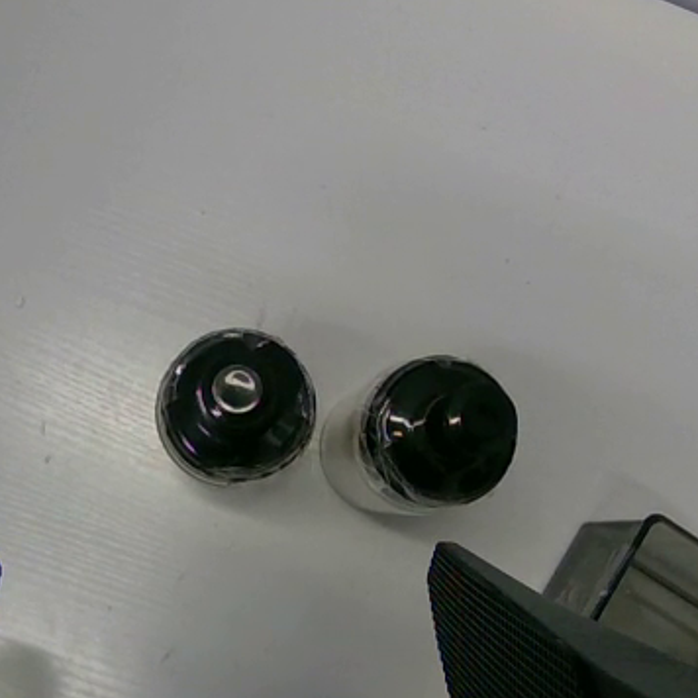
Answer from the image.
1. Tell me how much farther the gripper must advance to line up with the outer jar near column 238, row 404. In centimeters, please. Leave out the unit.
10.0
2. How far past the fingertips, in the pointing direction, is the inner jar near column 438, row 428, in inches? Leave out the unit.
3.7
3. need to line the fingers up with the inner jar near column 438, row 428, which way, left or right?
right
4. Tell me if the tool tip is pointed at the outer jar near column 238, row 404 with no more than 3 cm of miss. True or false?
false
